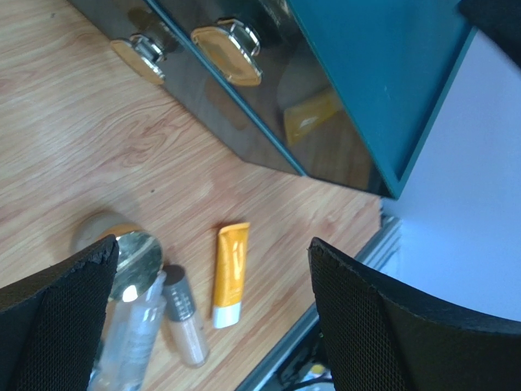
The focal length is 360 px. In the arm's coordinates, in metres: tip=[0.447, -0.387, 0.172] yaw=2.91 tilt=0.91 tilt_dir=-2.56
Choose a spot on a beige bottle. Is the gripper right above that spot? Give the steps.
Beige bottle: at (185, 321)
Where the gripper would land: (75, 181)
Error right in the image: about 0.083 m
Error up in the image: about -0.143 m
Image right, in the arm's axes = (cos(yaw), sin(yaw)) = (cos(2.91), sin(2.91)) = (-0.973, 0.230)
Image up, in the arm's axes = (-sin(yaw), cos(yaw)) = (-0.230, -0.973)
Move = error right * image right + error up * image up = 0.083 * (-0.973, 0.230) + (-0.143) * (-0.230, -0.973) = (-0.048, 0.158) m
New position = tip + move = (0.447, -0.387) + (-0.048, 0.158) = (0.399, -0.229) m
Length of the move = sqrt((-0.048)^2 + 0.158^2) = 0.165 m
Lined up (within 0.02 m)? 0.165 >= 0.02, so no
